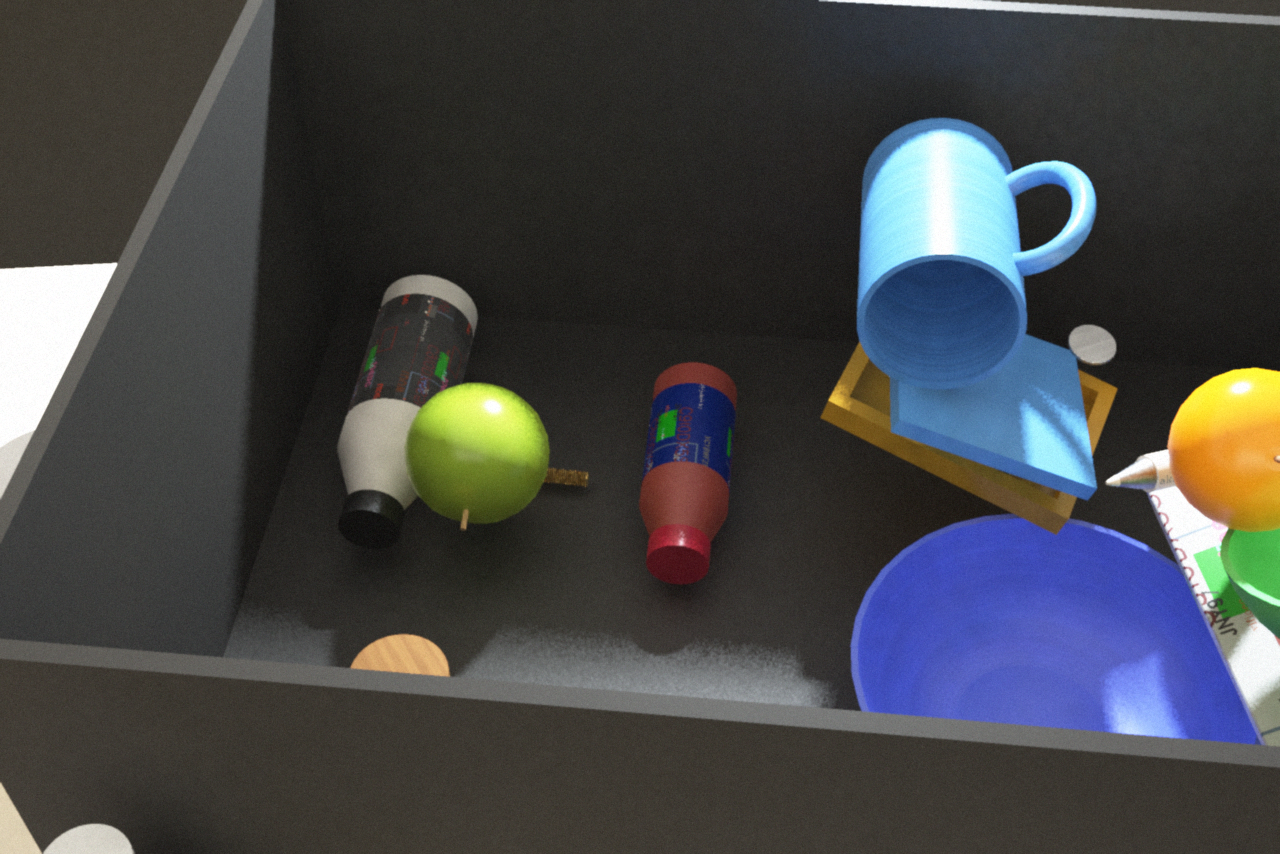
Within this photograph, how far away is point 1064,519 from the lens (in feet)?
2.33

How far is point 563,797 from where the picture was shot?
1.650 feet

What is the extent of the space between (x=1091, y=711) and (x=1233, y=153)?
0.28m

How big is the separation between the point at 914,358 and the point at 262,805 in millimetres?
344

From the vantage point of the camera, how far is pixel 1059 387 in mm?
733

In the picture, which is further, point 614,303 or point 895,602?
point 614,303

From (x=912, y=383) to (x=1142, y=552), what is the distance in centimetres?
13.6

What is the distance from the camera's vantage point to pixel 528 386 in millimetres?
858

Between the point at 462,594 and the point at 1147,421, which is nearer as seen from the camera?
the point at 462,594

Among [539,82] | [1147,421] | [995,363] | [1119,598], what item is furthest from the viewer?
[1147,421]

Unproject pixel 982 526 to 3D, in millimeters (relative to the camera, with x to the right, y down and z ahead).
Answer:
(159, 46, 726)

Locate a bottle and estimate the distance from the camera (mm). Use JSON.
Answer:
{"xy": [392, 397], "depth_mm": 779}

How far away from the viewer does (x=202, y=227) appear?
66.8cm

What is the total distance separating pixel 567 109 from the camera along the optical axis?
2.574 feet

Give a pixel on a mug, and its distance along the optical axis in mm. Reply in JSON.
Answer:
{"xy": [956, 217], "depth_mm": 666}

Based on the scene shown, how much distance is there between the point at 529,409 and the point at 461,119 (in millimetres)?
162

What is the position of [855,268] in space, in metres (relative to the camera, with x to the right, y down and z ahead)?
(0.116, -0.085, 0.842)

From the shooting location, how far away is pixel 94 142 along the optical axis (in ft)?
8.35

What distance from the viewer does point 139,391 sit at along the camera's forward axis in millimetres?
612
